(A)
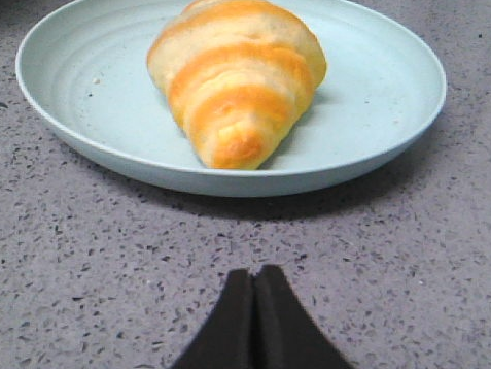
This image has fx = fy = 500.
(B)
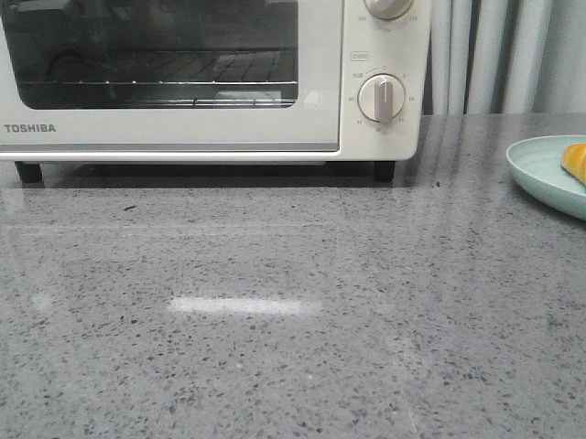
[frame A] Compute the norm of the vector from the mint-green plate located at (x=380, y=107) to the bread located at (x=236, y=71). 8.6 centimeters
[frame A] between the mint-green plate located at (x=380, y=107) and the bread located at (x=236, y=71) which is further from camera the mint-green plate
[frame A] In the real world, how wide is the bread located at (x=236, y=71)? 7.7 centimeters
